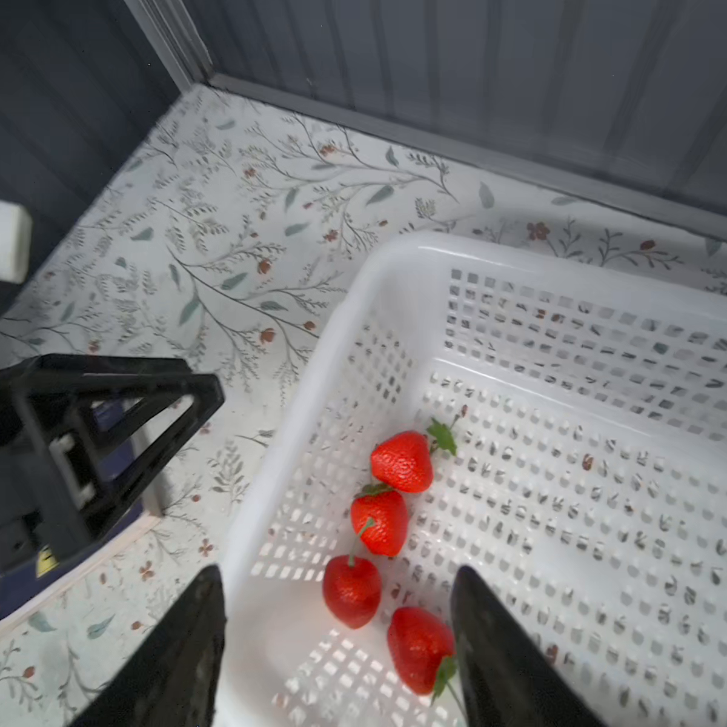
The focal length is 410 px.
How far in front of the end effector tip, along its axis, is the white perforated plastic basket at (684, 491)?
13.4 centimetres.
Looking at this photo, what's the depth of the strawberry at (378, 506)?
27.0 centimetres.
Where is the white perforated plastic basket left-right relative to the gripper fingers, and how far?
21.5 centimetres right.
right of the claw: the strawberry at (378, 506)? Answer yes or no.
Yes.
